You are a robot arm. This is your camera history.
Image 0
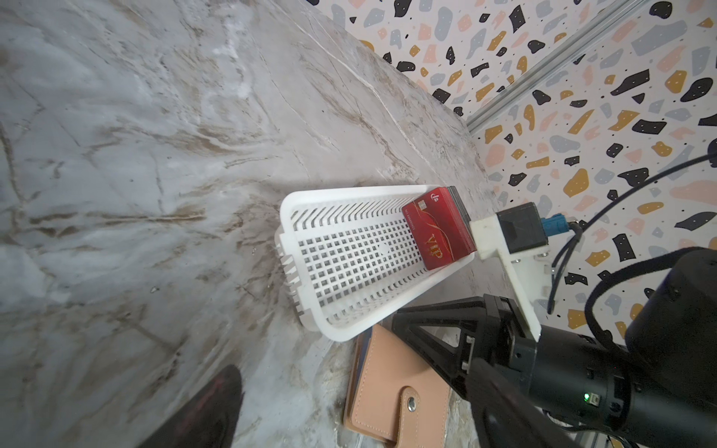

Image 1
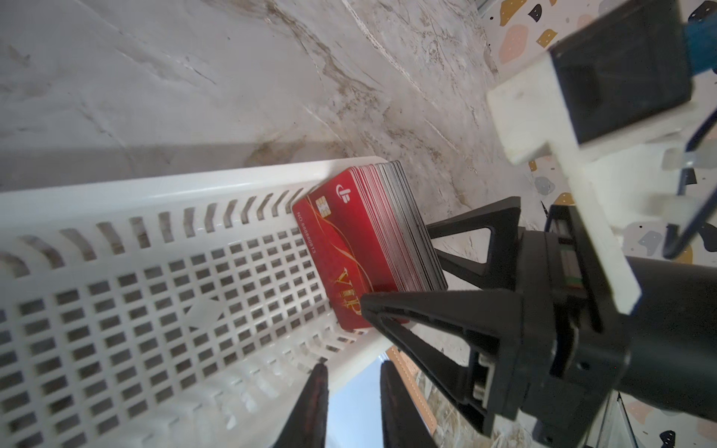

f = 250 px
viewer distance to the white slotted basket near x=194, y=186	101 mm
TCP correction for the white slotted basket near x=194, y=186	64 mm to the left, then 58 mm up
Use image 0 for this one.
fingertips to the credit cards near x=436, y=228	243 mm
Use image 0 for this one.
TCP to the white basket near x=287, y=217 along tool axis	93 mm
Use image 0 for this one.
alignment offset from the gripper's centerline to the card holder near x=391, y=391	31 mm to the right, then 115 mm down
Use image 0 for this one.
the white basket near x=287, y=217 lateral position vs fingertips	45 mm to the left
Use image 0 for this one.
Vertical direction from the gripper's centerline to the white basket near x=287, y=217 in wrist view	Up
